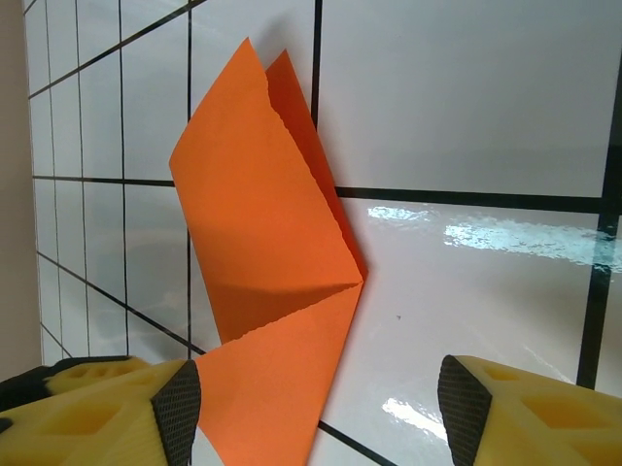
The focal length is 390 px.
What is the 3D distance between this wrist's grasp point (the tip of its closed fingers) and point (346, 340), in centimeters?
6.1

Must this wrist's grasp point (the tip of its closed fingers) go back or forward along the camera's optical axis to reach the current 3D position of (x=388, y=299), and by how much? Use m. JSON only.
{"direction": "forward", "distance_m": 0.044}

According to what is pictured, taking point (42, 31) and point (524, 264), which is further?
point (42, 31)

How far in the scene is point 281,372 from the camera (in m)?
0.167

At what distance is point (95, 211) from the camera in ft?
1.121

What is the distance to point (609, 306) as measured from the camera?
94 mm

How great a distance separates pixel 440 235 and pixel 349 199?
1.52 inches

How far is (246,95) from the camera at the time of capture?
171mm

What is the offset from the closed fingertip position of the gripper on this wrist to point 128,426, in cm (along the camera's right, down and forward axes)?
(-3.2, -0.4, -3.1)

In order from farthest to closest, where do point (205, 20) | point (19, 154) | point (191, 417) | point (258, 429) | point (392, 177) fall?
point (19, 154), point (205, 20), point (258, 429), point (392, 177), point (191, 417)

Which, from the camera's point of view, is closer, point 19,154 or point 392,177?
point 392,177

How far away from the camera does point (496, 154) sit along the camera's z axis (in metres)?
0.109

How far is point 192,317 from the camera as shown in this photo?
0.235 metres

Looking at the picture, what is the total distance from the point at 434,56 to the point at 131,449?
128 millimetres

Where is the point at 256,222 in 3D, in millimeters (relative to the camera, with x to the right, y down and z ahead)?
(-25, -7, 179)

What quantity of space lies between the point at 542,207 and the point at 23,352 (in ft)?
2.435

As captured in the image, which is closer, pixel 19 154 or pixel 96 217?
pixel 96 217

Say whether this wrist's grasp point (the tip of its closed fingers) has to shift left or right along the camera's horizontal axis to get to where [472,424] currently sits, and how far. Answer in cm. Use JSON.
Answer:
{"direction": "right", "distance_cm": 3.0}

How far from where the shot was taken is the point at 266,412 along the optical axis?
0.176 metres

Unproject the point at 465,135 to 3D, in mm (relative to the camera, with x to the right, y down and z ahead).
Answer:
(46, -31, 115)

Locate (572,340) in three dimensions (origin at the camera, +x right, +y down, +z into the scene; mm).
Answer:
(68, 27, 99)

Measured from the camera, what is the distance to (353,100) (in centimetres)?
14.2

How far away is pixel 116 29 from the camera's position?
28.6 centimetres

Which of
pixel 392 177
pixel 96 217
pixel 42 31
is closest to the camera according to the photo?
pixel 392 177

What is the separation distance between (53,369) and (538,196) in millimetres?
237

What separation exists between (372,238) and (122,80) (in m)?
0.245
